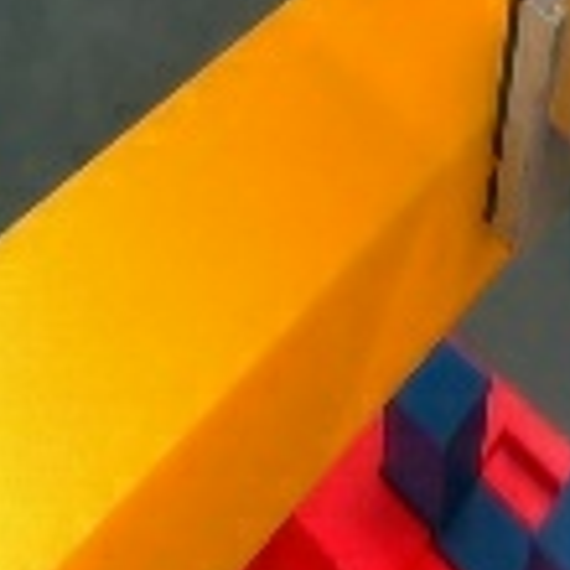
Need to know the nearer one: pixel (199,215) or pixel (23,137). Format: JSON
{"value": "pixel (199,215)"}
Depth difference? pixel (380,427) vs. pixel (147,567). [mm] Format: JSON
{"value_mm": 241}
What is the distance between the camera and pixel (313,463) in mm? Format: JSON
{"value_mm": 138}
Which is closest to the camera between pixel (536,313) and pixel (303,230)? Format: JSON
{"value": "pixel (303,230)"}
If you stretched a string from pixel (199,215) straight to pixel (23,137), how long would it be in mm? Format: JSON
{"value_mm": 328}
